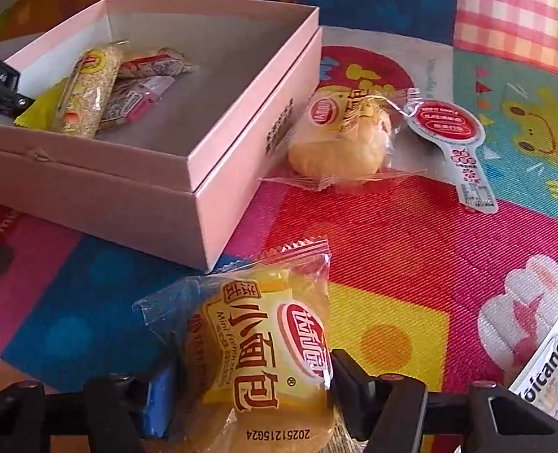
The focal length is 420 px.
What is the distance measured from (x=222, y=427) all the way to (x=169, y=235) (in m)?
0.107

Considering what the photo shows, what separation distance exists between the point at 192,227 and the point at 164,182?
0.081 ft

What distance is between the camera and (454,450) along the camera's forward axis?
0.136m

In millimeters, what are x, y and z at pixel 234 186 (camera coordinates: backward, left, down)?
(-205, 22, -20)

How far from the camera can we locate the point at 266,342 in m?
0.115

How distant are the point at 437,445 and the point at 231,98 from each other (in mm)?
259

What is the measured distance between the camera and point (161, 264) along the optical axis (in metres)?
0.207

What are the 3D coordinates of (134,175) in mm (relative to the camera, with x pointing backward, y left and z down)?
(-174, 62, -22)

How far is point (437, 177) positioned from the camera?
255mm

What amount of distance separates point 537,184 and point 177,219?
23.9 cm

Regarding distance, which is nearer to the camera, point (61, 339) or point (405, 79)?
point (61, 339)

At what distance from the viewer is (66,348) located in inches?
6.83

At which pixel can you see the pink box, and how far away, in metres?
(113, 157), 0.169 metres

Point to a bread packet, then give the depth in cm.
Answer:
[254,361], 11.2 cm

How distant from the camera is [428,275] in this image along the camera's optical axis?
205mm

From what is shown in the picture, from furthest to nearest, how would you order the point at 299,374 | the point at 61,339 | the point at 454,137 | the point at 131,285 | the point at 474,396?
the point at 454,137 → the point at 131,285 → the point at 61,339 → the point at 299,374 → the point at 474,396

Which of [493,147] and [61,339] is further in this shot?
[493,147]

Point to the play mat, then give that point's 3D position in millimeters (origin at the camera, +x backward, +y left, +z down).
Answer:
(417,260), at (-210, -72, 17)

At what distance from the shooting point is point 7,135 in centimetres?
17.9

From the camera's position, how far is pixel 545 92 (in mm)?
321
